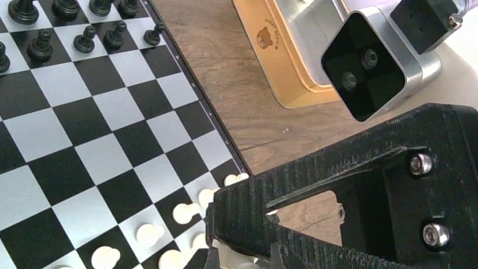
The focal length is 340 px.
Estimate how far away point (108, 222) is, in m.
0.238
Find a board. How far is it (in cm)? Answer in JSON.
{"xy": [83, 147], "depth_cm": 24.7}
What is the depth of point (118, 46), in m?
0.298
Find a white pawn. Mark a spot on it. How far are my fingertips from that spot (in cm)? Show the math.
Where the fingertips would meet: at (245, 267), depth ~ 9.5 cm
White pawn: at (149, 233), depth ~ 24.6 cm
Forward = object depth - fingertip depth = 24.6 - 9.5 = 15.1 cm
Right of the fingertips ~ -6.8 cm
Down from the fingertips ~ 3.1 cm
Total distance = sqrt(forward**2 + right**2 + down**2) = sqrt(15.1**2 + (-6.8)**2 + 3.1**2) = 16.8 cm
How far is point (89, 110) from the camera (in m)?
0.260
